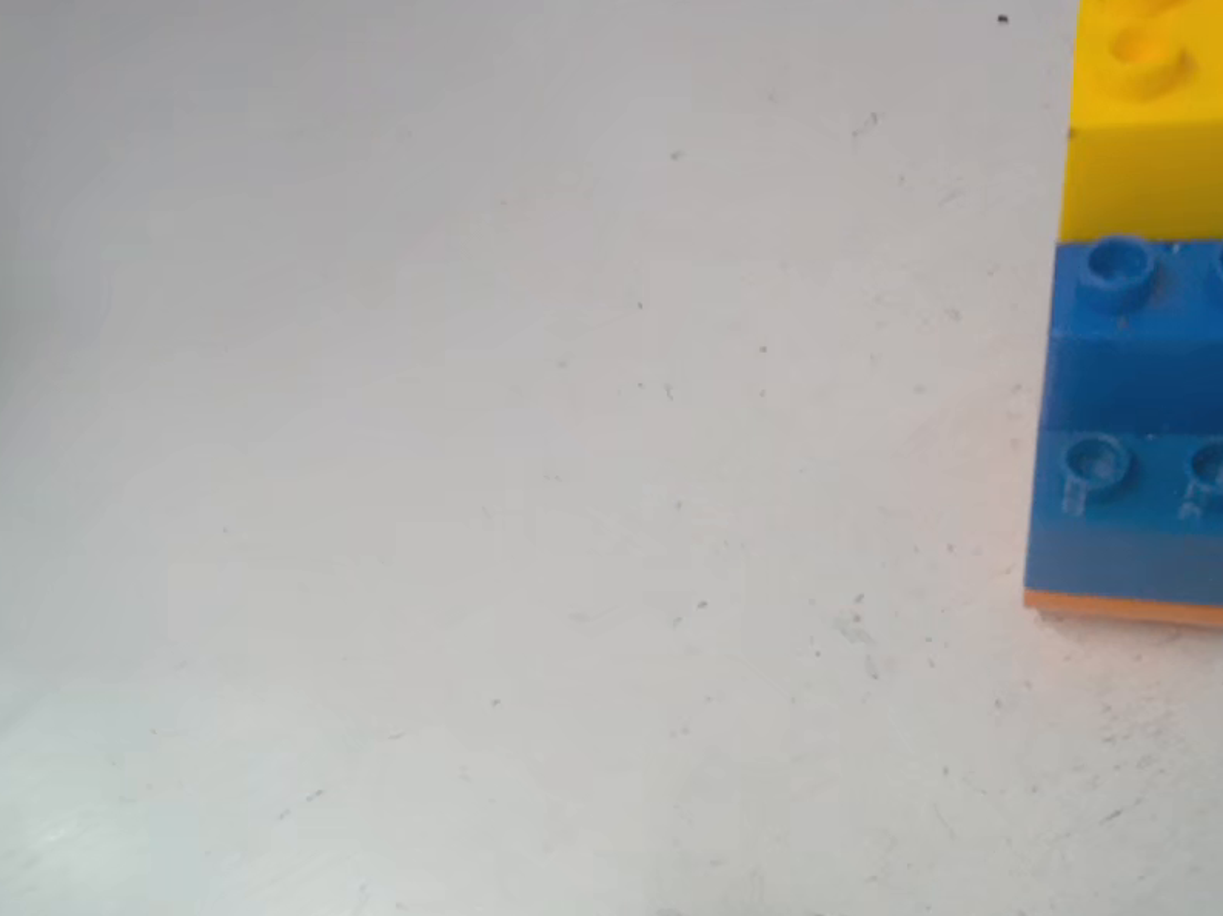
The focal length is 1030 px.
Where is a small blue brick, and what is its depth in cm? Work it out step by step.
Pixel: (1146, 508)
Edge pixels: (1147, 599), (1157, 434)
Span in pixels = sqrt((1157 - 1147)^2 + (599 - 434)^2) = 165 px
Physical span: about 2.4 cm
Depth = focal length * physical span / span in pixels = 1030 * 2.4 / 165 = 15.0 cm
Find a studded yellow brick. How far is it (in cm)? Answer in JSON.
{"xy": [1208, 71], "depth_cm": 13.1}
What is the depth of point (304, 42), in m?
0.34
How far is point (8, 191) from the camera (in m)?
0.35
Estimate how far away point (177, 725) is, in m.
0.22
